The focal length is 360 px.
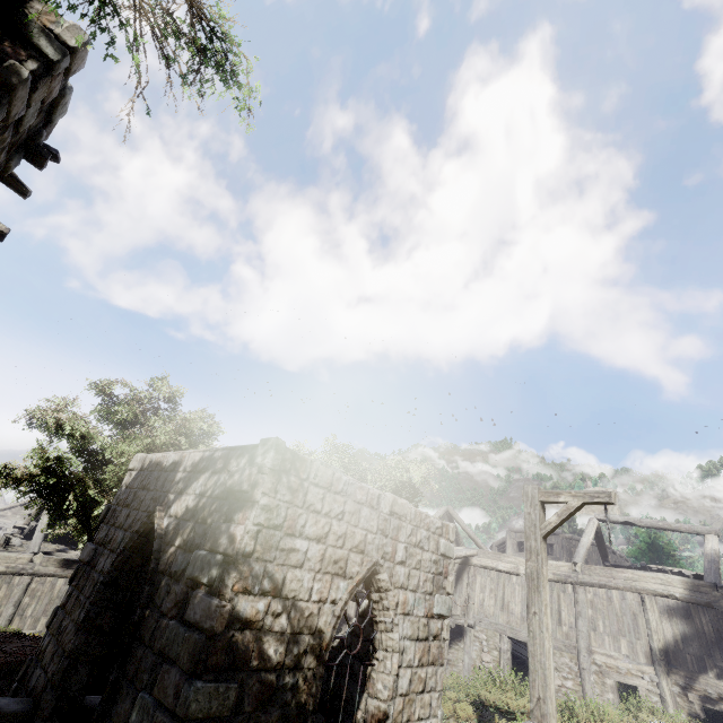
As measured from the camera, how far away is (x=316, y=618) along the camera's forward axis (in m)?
5.68

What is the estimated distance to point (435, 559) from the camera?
843 centimetres

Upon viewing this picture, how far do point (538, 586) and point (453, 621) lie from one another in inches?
479

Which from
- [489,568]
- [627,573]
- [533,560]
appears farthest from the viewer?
[489,568]

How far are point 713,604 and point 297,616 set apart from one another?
16.0 meters

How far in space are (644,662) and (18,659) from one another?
19827 millimetres

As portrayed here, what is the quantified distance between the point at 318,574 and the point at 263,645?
119 centimetres

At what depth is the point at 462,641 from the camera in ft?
56.0

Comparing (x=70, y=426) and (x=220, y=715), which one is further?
(x=70, y=426)

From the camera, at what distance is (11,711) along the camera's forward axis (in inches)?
237

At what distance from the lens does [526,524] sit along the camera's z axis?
22.5ft

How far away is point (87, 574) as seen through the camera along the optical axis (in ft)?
25.1

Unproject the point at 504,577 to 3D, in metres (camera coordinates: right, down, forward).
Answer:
(6.89, 10.43, 17.42)

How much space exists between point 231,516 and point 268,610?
4.55 feet

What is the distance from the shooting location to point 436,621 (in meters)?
8.00

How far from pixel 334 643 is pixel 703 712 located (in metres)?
12.8

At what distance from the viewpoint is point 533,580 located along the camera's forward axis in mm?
6355

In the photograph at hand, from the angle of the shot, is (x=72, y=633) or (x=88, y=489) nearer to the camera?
(x=72, y=633)

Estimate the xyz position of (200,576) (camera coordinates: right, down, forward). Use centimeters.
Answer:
(-227, 303, 509)

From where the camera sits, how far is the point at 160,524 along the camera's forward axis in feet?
21.7

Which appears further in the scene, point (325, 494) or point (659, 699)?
point (659, 699)

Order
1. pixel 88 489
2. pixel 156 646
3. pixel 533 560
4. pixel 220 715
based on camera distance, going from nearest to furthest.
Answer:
pixel 220 715 → pixel 156 646 → pixel 533 560 → pixel 88 489

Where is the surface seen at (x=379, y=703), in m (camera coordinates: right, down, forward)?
(0.31, 6.07, 6.42)
